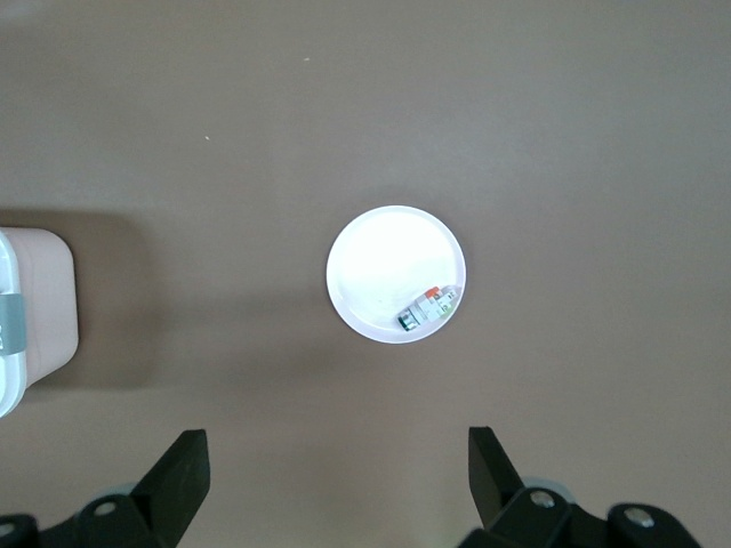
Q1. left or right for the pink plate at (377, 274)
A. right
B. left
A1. A

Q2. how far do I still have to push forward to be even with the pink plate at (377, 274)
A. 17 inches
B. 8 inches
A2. A

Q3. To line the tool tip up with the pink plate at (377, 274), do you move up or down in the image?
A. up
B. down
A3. A

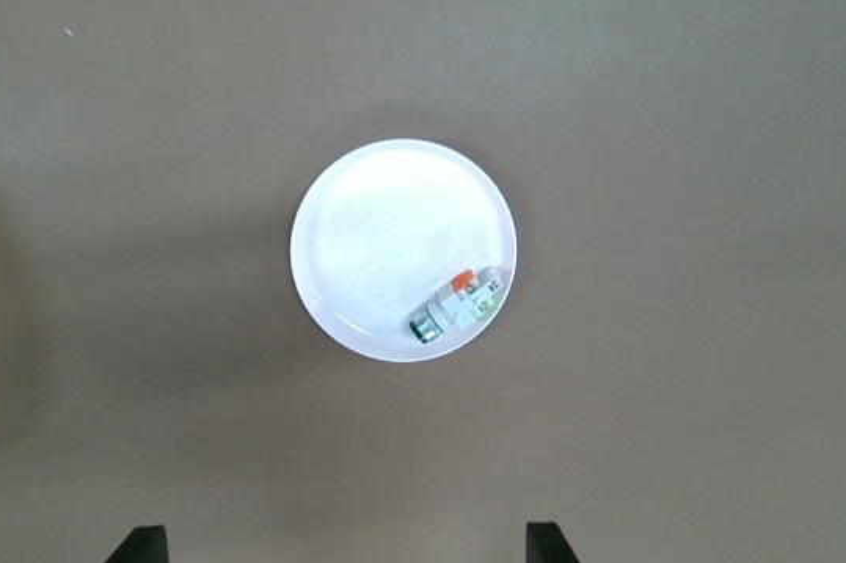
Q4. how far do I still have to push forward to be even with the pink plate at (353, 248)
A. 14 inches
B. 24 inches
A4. A

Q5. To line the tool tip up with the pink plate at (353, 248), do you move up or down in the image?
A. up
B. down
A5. A

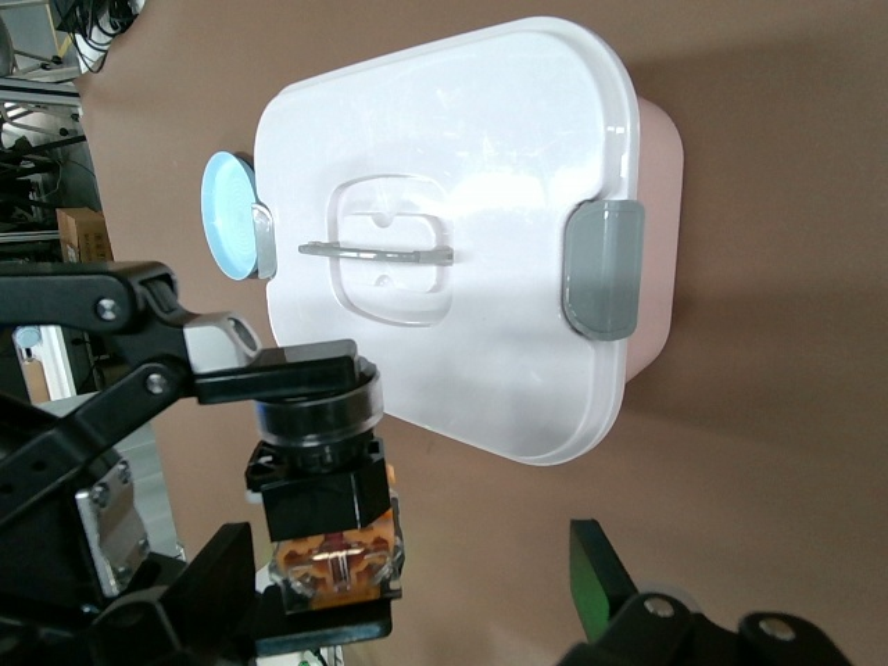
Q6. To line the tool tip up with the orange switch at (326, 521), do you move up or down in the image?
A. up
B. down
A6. A

